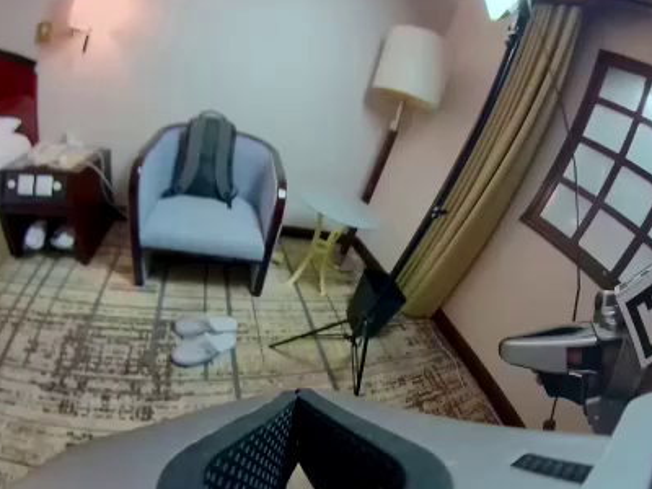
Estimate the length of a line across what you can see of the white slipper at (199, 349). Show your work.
Real span ~ 29.0 cm
Opposite edges: (171, 359), (235, 338)
Span in pixels = sqrt((235 - 171)**2 + (359 - 338)**2) = 67 px
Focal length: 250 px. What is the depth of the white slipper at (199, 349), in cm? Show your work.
Depth = focal length * real span / span in pixels = 250 * 29.0 / 67 = 108.2 cm
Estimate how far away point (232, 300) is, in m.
1.306
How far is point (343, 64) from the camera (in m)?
1.297
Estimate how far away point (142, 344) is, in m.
0.939
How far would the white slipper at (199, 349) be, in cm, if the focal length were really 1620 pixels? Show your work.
Depth = focal length * real span / span in pixels = 1620 * 29.0 / 67 = 701.2 cm
